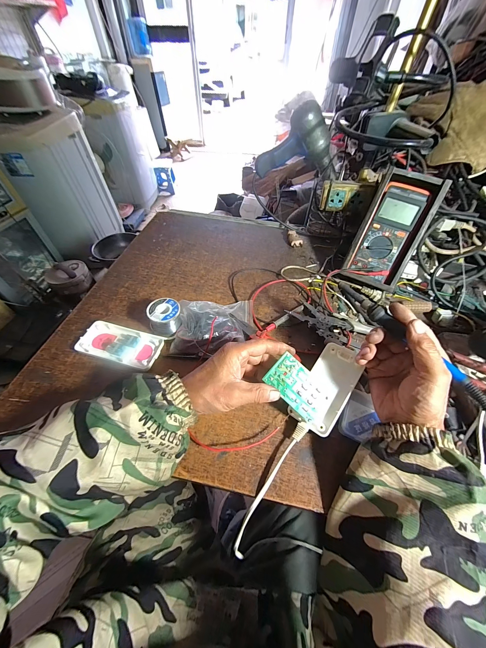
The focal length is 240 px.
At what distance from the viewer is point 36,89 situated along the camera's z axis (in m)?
1.197

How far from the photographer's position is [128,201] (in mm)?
2040

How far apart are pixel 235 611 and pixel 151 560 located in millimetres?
166

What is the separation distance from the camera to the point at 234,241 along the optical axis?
1.964ft

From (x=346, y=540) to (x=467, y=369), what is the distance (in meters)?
0.306

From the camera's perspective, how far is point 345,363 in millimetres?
348

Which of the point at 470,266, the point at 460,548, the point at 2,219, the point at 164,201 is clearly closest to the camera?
the point at 460,548

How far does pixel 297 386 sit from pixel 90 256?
1.671m

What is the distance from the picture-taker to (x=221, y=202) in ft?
6.693

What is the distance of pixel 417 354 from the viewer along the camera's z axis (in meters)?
0.259

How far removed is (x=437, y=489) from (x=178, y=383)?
0.911ft

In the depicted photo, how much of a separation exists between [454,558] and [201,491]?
1.443 feet

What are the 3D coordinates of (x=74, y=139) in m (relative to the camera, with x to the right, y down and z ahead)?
(-0.972, -1.064, 1.377)

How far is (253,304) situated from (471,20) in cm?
165.6

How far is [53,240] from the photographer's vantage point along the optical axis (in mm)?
1404

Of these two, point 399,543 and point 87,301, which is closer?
point 399,543

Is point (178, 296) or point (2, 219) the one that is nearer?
point (178, 296)

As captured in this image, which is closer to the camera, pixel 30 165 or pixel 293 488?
pixel 293 488

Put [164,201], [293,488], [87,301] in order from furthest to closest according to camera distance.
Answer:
[164,201]
[87,301]
[293,488]

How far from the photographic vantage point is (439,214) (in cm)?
49.5

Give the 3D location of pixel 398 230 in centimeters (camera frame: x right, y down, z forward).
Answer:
(30.0, -18.0, 45.9)

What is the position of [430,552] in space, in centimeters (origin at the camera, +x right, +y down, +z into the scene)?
(16.5, 20.1, 21.0)

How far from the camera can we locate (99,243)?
5.249 ft
